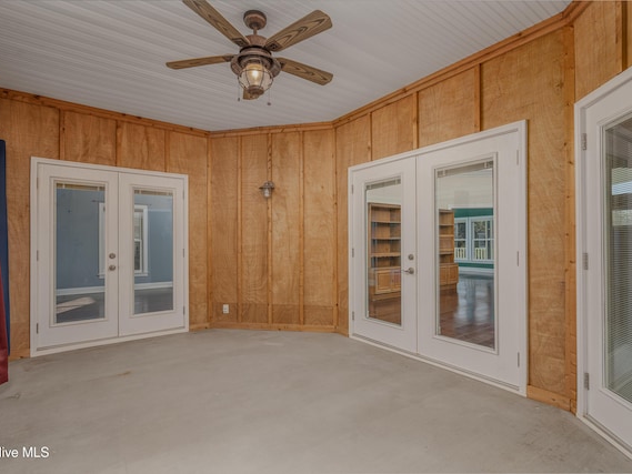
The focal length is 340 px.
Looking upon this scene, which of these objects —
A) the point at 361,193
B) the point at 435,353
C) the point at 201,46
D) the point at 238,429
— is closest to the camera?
the point at 238,429

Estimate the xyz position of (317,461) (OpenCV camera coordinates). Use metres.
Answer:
(0.00, 1.32, 1.99)

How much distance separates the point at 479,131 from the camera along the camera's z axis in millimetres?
3218

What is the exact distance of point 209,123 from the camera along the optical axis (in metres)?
4.86

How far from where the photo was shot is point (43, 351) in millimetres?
3827

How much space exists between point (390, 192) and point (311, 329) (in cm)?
225

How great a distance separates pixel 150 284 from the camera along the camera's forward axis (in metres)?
4.65

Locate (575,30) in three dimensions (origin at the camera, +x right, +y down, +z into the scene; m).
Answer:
(1.92, -1.53, 2.59)

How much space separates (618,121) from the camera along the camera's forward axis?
2238 mm

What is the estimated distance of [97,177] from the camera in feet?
13.9

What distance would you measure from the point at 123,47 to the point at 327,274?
3502 millimetres

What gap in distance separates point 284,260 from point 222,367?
1924mm

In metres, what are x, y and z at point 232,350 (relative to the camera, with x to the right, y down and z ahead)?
(-1.01, 1.36, 4.04)

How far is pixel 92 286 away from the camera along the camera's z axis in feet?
13.7

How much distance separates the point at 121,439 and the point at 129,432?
0.25ft

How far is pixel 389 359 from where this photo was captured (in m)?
3.77

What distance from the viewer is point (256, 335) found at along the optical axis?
4.70m

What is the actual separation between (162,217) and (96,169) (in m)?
1.00

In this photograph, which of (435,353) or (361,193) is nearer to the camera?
(435,353)

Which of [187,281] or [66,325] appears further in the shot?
[187,281]

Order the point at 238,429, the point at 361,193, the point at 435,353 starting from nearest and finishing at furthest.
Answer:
1. the point at 238,429
2. the point at 435,353
3. the point at 361,193

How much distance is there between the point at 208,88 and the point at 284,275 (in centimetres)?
269

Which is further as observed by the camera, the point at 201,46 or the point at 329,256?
the point at 329,256
